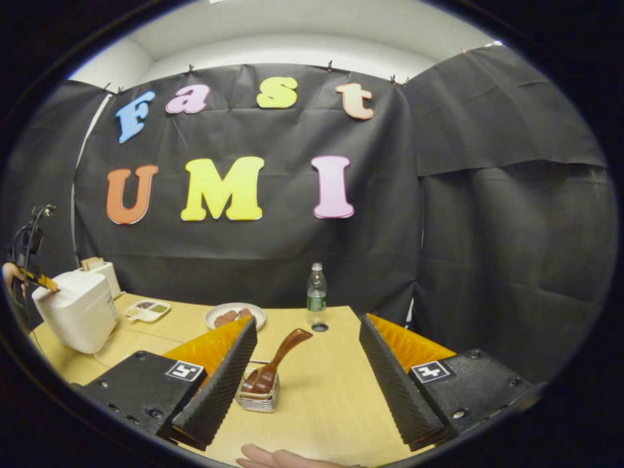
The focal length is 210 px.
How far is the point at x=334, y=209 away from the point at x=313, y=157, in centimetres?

approx. 27.2cm

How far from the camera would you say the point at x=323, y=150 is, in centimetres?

approx. 84.5cm

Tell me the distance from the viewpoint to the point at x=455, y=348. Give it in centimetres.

approx. 57.7cm

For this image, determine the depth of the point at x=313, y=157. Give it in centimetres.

approx. 84.1cm

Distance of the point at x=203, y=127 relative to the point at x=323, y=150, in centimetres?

approx. 57.3cm

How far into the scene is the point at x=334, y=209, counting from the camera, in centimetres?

approx. 84.4cm

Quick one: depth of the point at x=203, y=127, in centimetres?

approx. 74.4cm

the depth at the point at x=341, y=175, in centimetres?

approx. 84.2cm

